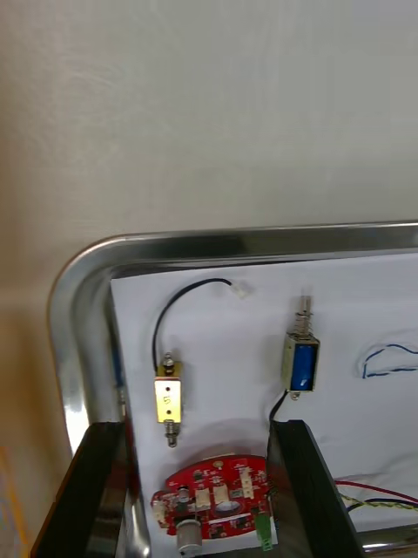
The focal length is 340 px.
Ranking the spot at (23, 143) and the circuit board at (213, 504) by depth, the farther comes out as the circuit board at (213, 504).
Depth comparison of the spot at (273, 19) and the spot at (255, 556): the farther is the spot at (255, 556).
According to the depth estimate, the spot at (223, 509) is 0.22 metres from the camera.
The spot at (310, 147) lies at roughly 0.17 metres from the camera.
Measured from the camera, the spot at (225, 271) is 0.18 metres away.
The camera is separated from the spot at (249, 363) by 0.19 metres.
